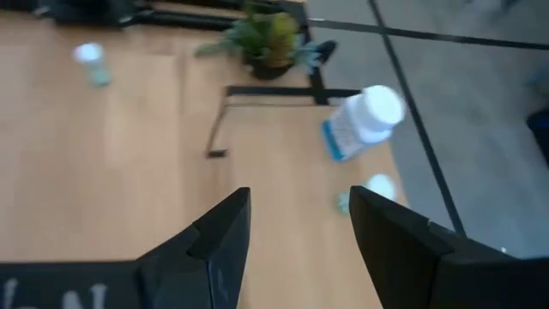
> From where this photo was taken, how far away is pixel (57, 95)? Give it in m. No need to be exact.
0.38 m
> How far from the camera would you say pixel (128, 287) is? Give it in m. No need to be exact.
0.03 m
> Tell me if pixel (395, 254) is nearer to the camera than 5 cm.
No
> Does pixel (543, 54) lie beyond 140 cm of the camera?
Yes
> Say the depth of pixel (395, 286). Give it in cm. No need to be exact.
7 cm
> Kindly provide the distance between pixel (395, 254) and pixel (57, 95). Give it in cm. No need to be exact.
46 cm
